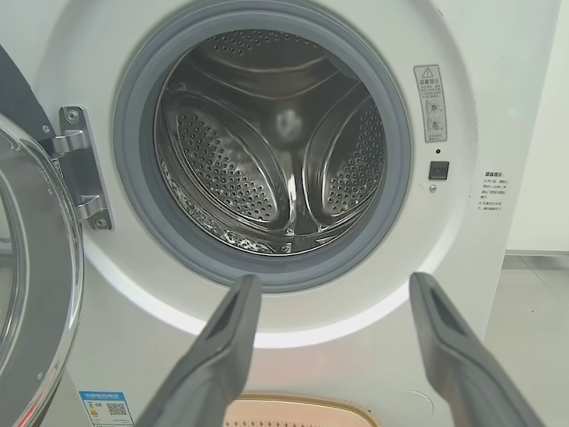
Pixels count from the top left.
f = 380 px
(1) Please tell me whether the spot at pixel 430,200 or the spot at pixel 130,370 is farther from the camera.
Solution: The spot at pixel 130,370
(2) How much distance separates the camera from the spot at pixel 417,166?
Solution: 16.2 inches
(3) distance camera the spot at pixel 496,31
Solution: 13.4 inches
